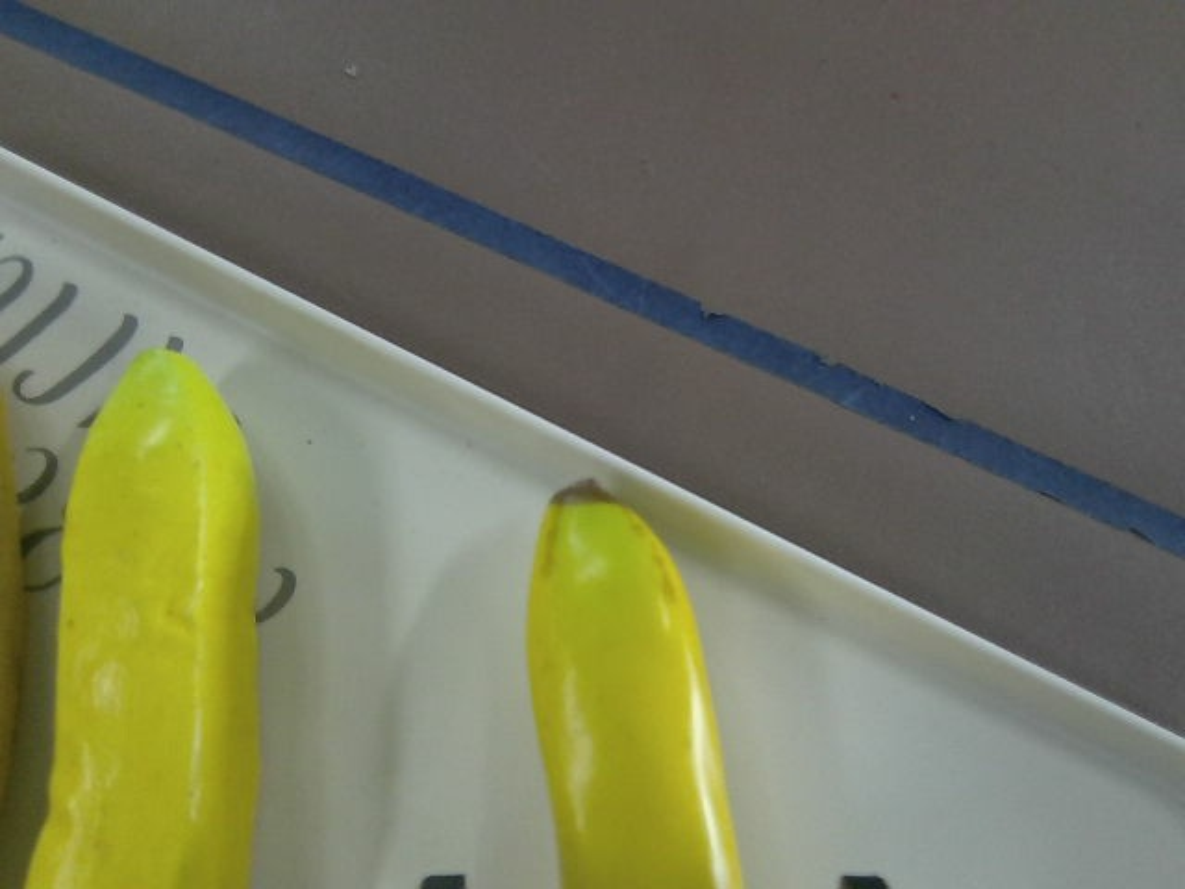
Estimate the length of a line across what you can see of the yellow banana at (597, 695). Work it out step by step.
True size ≈ 3.5 cm
Endpoints: (533, 707), (706, 677)
Size in pixels = √((706 − 533)² + (707 − 677)²) = 176 px
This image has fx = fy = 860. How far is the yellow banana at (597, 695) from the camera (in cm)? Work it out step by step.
Depth = focal length × true size ÷ size in pixels = 860 × 3.5 ÷ 176 = 17.1 cm
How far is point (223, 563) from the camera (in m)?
0.165
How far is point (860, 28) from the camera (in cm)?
23.3
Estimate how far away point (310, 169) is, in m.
0.214
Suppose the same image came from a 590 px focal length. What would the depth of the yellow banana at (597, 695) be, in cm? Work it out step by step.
Depth = focal length × true size ÷ size in pixels = 590 × 3.5 ÷ 176 = 11.7 cm
